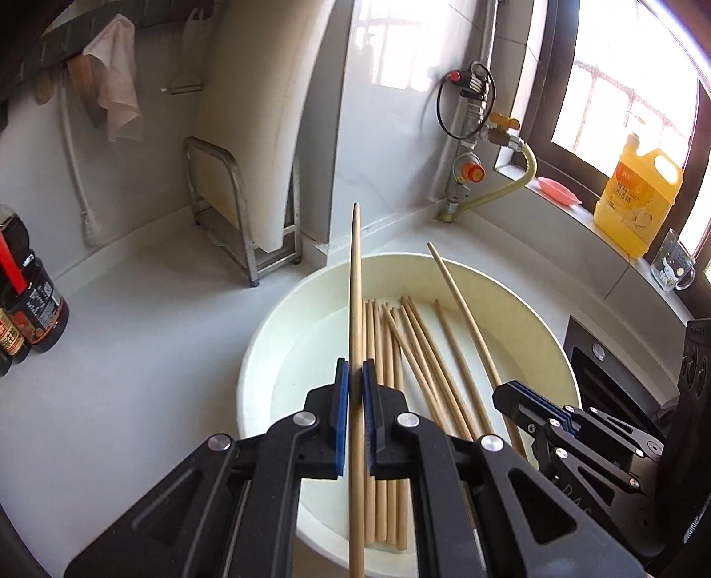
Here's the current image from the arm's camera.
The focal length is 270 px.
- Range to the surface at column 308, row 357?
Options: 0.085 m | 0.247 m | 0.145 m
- 0.247 m
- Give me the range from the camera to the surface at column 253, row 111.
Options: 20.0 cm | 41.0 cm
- 20.0 cm
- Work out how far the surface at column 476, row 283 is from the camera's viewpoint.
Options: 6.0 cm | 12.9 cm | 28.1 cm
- 28.1 cm
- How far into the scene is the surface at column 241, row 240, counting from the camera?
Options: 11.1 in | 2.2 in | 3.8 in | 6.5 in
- 11.1 in
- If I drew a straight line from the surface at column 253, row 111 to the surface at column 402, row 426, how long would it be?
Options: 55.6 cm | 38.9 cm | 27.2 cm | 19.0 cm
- 27.2 cm
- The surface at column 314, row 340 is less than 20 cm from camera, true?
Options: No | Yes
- No
